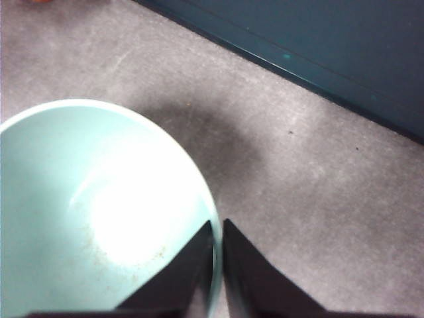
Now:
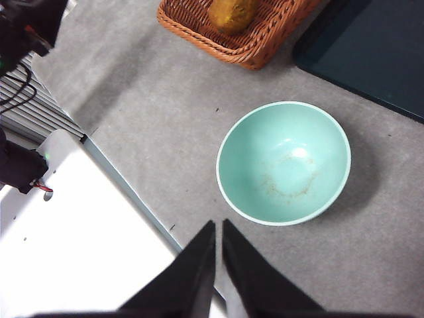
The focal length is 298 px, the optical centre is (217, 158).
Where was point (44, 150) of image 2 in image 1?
out of view
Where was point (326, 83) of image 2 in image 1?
[177, 29]
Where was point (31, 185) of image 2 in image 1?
out of view
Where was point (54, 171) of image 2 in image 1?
out of view
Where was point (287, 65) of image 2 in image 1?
out of view
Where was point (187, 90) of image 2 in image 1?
out of view
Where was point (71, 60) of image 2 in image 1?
out of view
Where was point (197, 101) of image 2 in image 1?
out of view
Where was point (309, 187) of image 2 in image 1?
[167, 242]
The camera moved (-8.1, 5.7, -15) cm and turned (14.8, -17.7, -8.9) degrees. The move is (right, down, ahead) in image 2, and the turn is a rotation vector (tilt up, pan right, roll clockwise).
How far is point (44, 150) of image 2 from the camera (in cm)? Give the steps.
In image 1: out of view, so can't triangulate
Depth ≈ 49.4 cm
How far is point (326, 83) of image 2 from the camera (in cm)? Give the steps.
In image 1: (177, 29)
Lens distortion: small
Corrected for the turn = (177, 29) rotated by (-14.8, 17.7, 8.9) degrees = (283, 115)
Parallax in x = 283 − 326 = -43 px
Pixels from centre = 283 − 217 = 66 px
Depth = (focal length × move right − pixels from centre × move ahead) ÷ parallax = (298 × (-8.1) − 66 × (-15)) ÷ (-43) = (-2413.8 − (-990)) ÷ (-43) = -1423.8 ÷ (-43) = 33.1 cm
